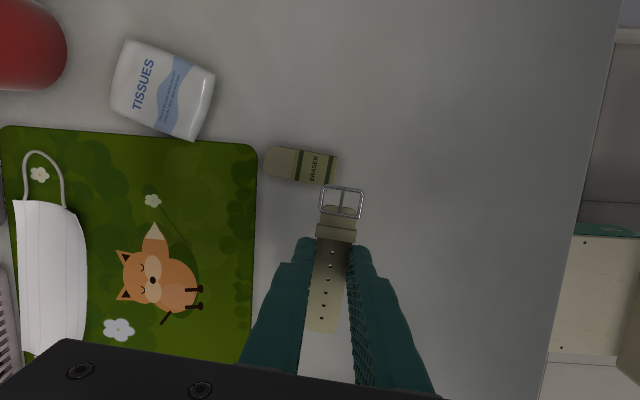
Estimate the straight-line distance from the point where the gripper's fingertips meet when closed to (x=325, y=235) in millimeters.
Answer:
19

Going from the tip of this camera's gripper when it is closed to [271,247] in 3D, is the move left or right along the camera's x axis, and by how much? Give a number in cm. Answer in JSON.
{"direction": "left", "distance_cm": 4.9}

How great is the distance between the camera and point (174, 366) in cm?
6.9

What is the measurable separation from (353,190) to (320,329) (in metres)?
0.10

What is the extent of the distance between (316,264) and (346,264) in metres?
0.02

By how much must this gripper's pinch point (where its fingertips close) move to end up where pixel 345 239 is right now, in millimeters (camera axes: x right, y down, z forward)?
(8, -14, -9)

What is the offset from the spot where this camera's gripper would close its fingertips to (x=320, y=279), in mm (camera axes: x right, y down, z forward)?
(-7, 13, 0)

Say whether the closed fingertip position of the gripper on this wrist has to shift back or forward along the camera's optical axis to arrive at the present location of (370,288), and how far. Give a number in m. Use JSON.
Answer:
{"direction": "back", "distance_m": 0.062}

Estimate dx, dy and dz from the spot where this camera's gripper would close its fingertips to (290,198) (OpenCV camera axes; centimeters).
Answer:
(-3.2, -3.9, 6.5)

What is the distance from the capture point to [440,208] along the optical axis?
267 millimetres

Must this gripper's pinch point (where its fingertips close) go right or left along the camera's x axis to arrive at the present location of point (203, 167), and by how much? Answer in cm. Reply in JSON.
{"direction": "left", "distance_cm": 10.3}

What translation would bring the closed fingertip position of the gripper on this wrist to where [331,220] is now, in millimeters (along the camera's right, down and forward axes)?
(0, -25, -8)

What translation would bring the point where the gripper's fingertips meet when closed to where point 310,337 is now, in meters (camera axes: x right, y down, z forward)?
(-0.016, 0.088, 0.090)

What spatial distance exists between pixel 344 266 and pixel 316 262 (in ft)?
0.06

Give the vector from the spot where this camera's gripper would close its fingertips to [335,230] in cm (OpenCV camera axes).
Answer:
(0.2, -1.9, -1.0)

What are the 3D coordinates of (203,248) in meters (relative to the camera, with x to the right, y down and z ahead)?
(-0.101, 0.042, 0.279)

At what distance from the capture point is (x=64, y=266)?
286mm

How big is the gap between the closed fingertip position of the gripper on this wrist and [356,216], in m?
0.03

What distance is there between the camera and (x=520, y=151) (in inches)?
10.09

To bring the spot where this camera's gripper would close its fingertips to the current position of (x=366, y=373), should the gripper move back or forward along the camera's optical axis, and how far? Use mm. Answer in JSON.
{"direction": "back", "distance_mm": 104}
